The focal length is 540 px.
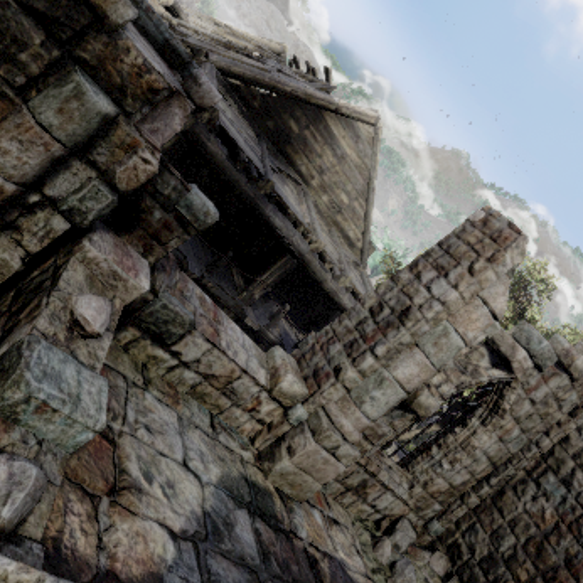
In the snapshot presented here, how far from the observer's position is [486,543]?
435 inches

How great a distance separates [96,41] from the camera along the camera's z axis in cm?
448

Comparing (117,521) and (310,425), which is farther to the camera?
(310,425)

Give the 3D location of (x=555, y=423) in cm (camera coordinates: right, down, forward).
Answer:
(582, 289, 1130)

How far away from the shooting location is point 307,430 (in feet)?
27.6

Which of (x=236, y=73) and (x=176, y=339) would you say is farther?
(x=236, y=73)

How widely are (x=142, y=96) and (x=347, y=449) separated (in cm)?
598

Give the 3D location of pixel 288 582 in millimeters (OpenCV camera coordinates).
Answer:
(27, 3560, 6937)

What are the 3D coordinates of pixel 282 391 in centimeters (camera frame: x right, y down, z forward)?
(-8, 151, 844)

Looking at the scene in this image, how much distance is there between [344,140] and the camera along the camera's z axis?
15.7 m

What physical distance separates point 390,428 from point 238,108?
29.2ft

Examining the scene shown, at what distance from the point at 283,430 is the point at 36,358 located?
195 inches

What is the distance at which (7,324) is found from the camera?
5035mm

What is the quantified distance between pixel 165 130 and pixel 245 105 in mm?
9774

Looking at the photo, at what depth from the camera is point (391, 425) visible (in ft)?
31.8

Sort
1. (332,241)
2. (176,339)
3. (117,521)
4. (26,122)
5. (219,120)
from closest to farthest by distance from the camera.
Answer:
(26,122) < (117,521) < (176,339) < (219,120) < (332,241)

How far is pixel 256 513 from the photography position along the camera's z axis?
744 centimetres

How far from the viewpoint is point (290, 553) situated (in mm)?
7478

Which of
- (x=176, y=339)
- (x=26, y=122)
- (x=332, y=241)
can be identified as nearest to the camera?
(x=26, y=122)

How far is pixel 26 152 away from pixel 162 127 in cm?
116

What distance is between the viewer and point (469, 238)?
869 centimetres

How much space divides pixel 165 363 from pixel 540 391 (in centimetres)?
741

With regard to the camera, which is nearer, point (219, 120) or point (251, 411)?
point (251, 411)
